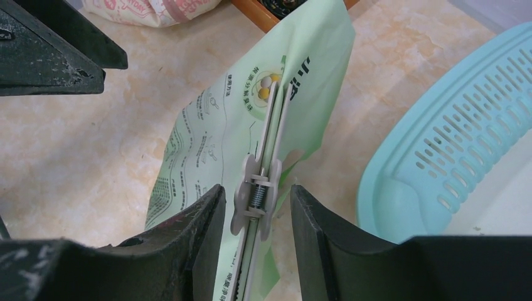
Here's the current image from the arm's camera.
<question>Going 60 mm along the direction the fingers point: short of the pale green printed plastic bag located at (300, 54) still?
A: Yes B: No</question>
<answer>A: Yes</answer>
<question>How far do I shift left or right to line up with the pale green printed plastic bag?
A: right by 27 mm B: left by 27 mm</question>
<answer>A: right by 27 mm</answer>
